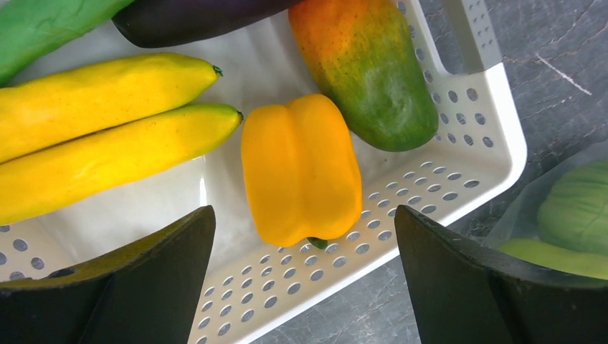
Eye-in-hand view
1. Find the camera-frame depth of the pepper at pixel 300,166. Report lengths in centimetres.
Roughly 15.5 cm.
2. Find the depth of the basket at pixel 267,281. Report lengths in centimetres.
Roughly 18.7 cm.
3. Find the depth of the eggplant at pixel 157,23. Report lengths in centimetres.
Roughly 15.8 cm.
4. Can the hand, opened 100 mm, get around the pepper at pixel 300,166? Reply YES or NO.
YES.
